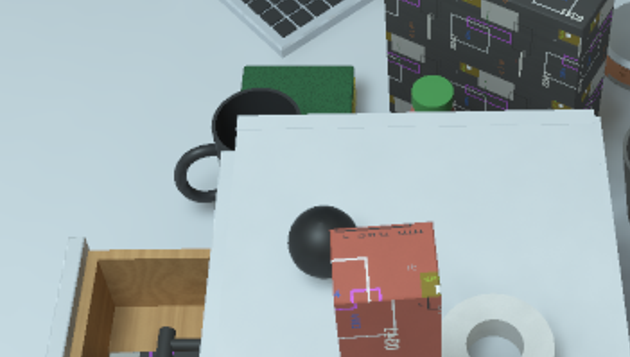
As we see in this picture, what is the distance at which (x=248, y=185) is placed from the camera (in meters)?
0.838

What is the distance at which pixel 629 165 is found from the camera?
97.9 centimetres

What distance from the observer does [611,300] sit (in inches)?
30.28

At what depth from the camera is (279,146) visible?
0.855 metres

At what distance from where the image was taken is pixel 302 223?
770 mm

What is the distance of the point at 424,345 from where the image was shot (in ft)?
1.986

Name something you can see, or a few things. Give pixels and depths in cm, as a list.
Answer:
- box (492, 18): 91.9 cm

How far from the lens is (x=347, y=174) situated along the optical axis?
32.96 inches
